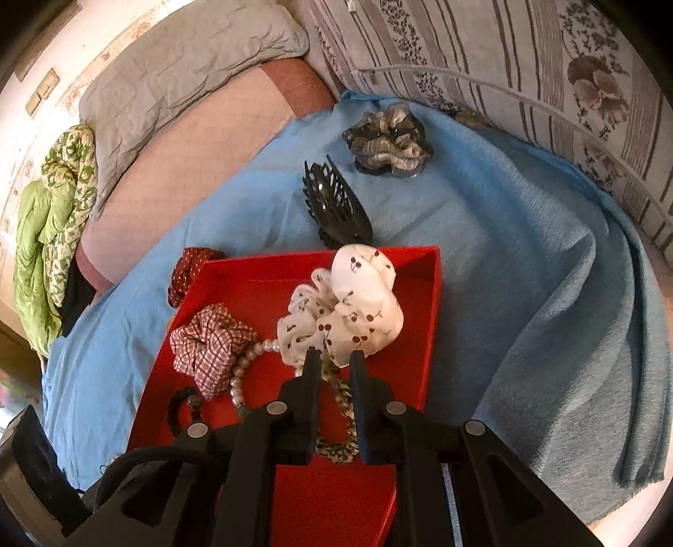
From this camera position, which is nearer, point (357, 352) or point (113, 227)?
point (357, 352)

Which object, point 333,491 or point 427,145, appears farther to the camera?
point 427,145

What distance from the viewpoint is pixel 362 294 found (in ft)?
0.450

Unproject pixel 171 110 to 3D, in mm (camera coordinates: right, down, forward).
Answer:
(-347, -390, 375)

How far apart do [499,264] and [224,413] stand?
24.0 centimetres

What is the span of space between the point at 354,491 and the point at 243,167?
55.8 centimetres

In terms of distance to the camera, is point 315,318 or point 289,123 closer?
point 315,318

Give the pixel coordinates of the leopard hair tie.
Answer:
(341, 396)

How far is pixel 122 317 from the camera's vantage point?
378mm

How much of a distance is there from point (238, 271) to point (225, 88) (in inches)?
18.44

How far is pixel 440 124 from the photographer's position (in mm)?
228

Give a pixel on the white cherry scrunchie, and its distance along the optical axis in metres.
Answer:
[349, 312], 0.139 metres

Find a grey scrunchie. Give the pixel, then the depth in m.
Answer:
(387, 143), 0.222 m

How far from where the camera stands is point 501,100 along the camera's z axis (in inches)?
6.88

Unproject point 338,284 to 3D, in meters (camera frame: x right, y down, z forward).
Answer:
(0.004, -0.003, 0.148)

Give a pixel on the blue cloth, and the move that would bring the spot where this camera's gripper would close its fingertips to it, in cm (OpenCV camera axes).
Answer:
[505, 253], offset (12.8, -6.4, 2.9)

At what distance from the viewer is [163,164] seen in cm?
42.9

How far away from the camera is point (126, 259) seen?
0.496 metres

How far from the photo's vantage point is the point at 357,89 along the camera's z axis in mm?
401

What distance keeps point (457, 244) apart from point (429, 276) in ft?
0.144

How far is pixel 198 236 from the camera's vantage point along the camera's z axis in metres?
0.375
